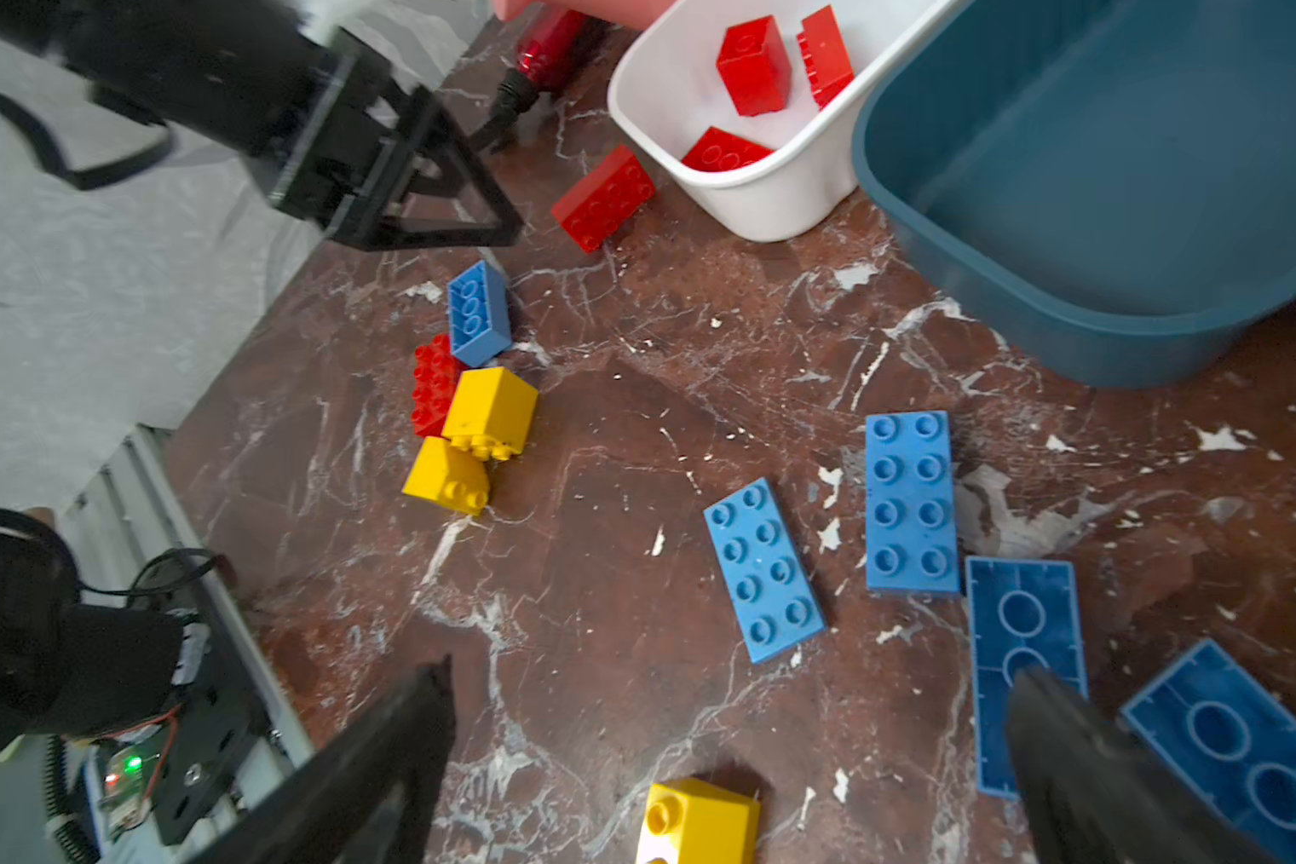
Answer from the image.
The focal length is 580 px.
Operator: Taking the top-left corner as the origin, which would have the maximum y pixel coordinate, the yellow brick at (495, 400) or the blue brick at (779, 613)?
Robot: the blue brick
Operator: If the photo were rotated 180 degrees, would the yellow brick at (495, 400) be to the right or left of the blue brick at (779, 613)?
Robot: right
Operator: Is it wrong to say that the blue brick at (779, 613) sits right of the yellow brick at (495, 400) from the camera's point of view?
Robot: no
